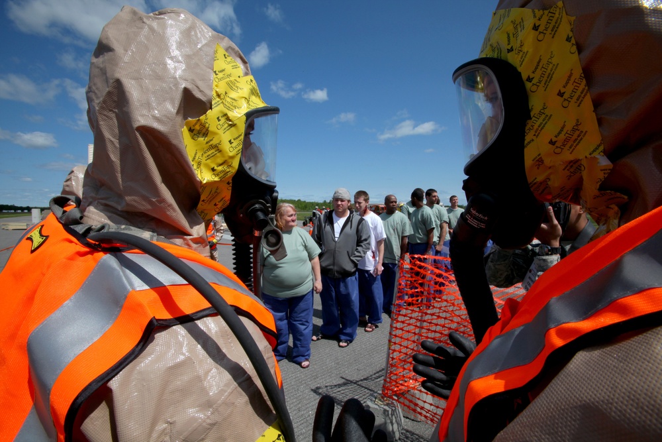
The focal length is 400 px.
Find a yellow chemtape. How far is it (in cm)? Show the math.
Pixel: (221, 132)
Opposite edges: (205, 220), (233, 59)
Size in the image = √((233 - 205)² + (220 - 59)²) = 163 px
Actual size ≈ 25.1 cm
Distance = focal length · actual size / size in the image = 400 · 25.1 / 163 = 61.6 cm
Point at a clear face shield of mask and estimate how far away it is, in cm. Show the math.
Pixel: (478, 109)
Opposite edges: (476, 65), (476, 160)
Size in the image = 160 - 65 = 95 px
Actual size ≈ 14.2 cm
Distance = focal length · actual size / size in the image = 400 · 14.2 / 95 = 59.8 cm
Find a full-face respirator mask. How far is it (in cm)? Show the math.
Pixel: (492, 179)
Opposite edges: (480, 340), (496, 59)
Size in the image = √((496 - 480)² + (340 - 59)²) = 281 px
Actual size ≈ 40.3 cm
Distance = focal length · actual size / size in the image = 400 · 40.3 / 281 = 57.4 cm
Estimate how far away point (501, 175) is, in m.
0.555
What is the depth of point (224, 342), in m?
0.410
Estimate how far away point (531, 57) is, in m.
0.482
